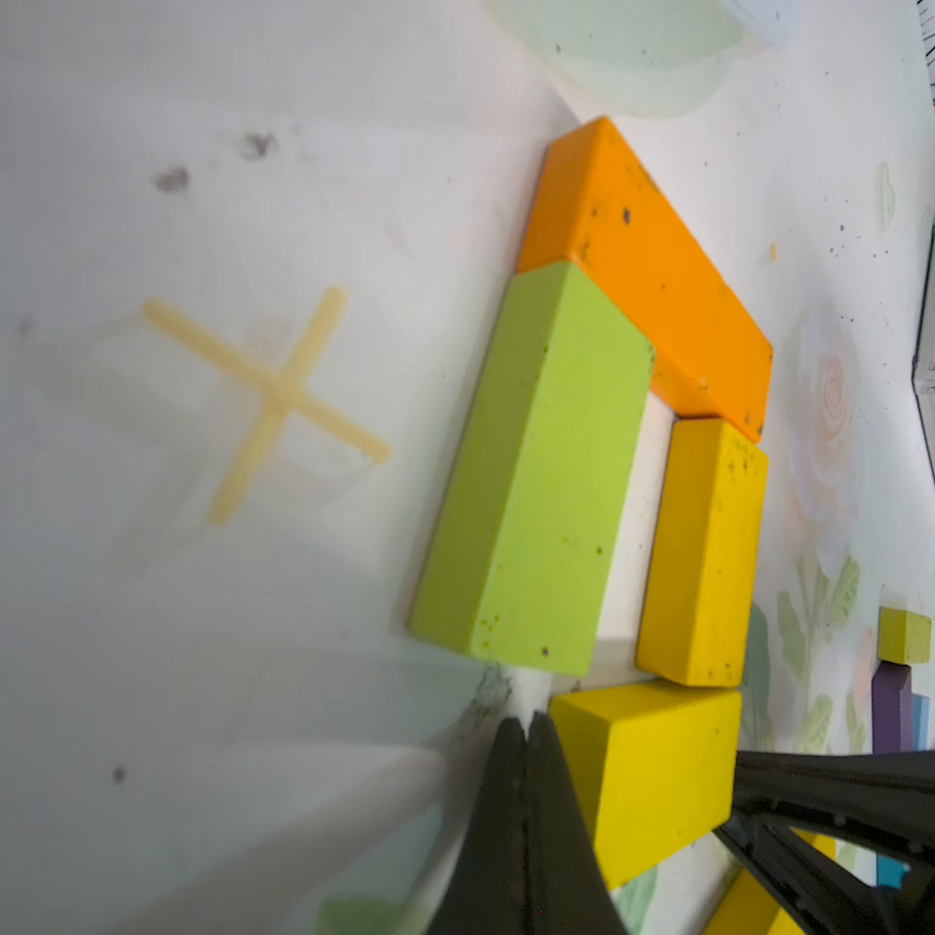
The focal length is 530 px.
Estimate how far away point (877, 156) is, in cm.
29.1
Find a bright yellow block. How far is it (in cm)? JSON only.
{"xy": [651, 770], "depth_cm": 10.4}
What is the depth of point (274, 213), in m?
0.066
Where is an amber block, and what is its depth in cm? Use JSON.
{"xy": [703, 550], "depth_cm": 12.2}
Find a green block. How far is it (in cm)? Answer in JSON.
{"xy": [541, 469], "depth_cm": 8.3}
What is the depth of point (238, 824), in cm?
6.5
